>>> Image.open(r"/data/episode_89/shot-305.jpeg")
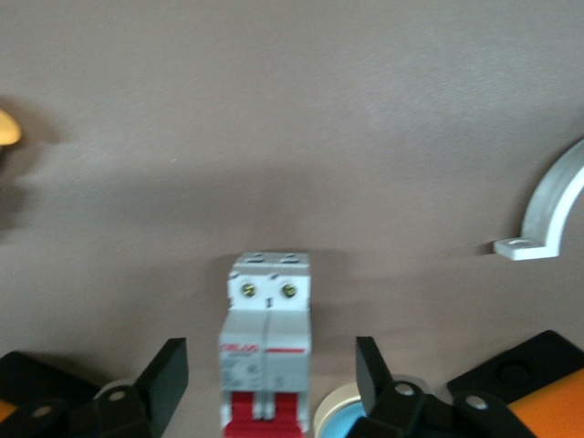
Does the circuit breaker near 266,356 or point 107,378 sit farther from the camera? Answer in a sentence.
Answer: I think point 107,378.
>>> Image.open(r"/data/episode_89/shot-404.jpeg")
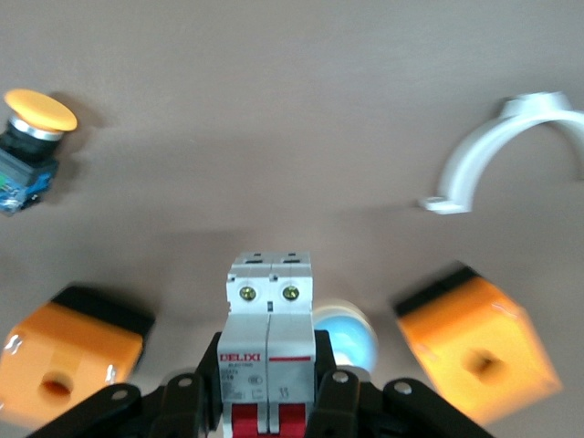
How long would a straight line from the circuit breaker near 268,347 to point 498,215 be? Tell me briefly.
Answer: Just about 0.233 m.
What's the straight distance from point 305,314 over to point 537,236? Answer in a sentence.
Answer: It comes to 0.239 m.
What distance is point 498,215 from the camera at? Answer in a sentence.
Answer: Its depth is about 0.279 m.
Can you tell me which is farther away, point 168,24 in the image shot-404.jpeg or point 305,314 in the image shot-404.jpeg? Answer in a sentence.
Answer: Point 168,24 in the image shot-404.jpeg is further.
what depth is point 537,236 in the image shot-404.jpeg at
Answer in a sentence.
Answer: I'd estimate 0.285 m.
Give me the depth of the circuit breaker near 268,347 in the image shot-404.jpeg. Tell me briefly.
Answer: Depth: 0.129 m.
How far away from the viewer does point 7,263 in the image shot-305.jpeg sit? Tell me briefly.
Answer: About 0.203 m.
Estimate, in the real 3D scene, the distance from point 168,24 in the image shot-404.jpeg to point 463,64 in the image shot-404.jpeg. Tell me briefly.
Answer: 0.203 m or so.
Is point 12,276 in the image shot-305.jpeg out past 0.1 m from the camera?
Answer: yes
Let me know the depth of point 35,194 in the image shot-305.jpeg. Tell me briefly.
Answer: About 0.194 m.
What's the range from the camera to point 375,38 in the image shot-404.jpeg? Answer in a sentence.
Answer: Point 375,38 in the image shot-404.jpeg sits about 0.239 m away.
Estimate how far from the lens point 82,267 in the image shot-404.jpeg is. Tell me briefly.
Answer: Roughly 0.286 m from the viewpoint.
